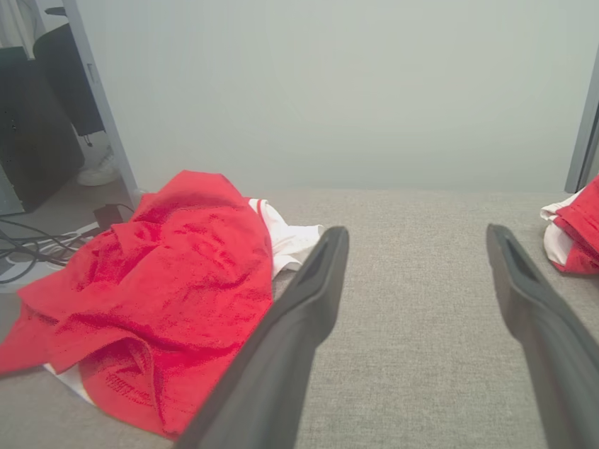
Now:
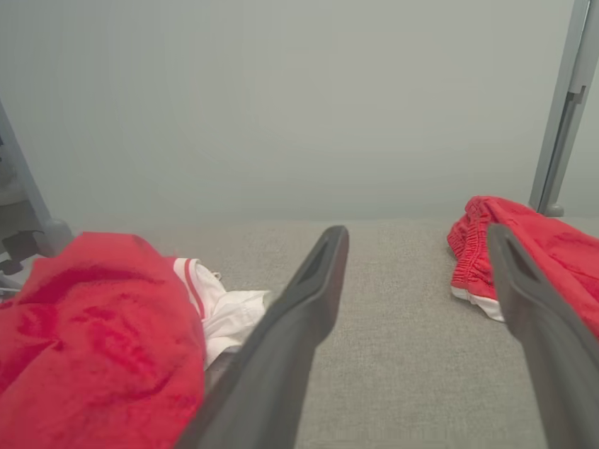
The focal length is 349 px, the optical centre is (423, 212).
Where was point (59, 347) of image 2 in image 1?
[166, 247]
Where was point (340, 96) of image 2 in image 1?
[385, 83]
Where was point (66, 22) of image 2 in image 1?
[159, 18]
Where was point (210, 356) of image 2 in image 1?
[276, 268]
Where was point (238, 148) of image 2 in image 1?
[295, 130]
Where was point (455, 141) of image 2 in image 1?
[491, 127]
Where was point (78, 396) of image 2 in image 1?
[182, 278]
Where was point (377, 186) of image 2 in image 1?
[416, 168]
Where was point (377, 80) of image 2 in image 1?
[420, 69]
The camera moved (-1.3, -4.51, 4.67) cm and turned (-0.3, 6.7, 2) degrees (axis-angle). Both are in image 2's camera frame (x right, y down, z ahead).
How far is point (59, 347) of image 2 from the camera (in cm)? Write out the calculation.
Same point in image 1: (166, 247)
Lens distortion: too large to triangulate
Depth ~ 18.6 cm
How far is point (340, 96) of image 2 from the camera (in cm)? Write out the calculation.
Same point in image 1: (385, 83)
Lens distortion: small
Corrected for the turn = (385, 83) rotated by (0.3, -6.7, -2) degrees = (338, 80)
Parallax in y = 80 - 96 = -16 px
Pixels from centre = 80 - 212 = -132 px
Depth = (focal length * move down - pixels from centre * move ahead) / parallax = (349 * (-4.51) - (-132) * 4.67) / (-16) = (-1573.99 - (-616.44)) / (-16) = -957.55 / (-16) = 59.8 cm
